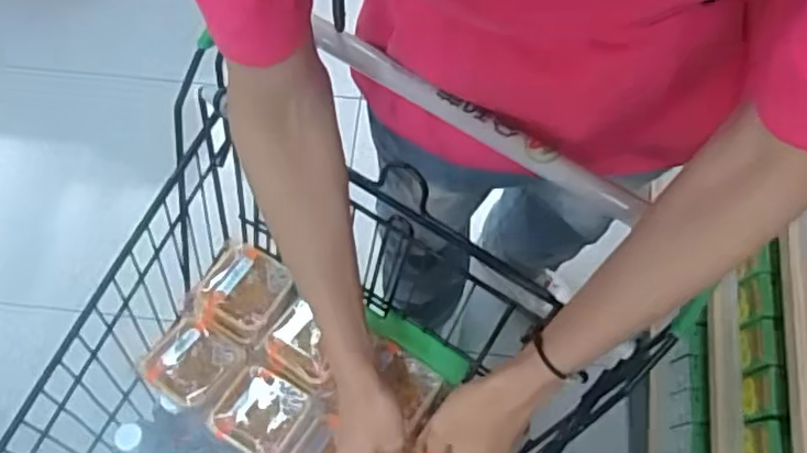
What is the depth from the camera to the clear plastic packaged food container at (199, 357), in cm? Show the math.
Edge pixels: (220, 335), (164, 396)
Physical span across the view ≈ 9.5 cm
Span in the image = √((220 - 164)² + (396 - 335)²) = 83 px
Focal length ≈ 680 px
Depth = focal length · physical span / span in the image = 680 · 9.5 / 83 = 77.8 cm
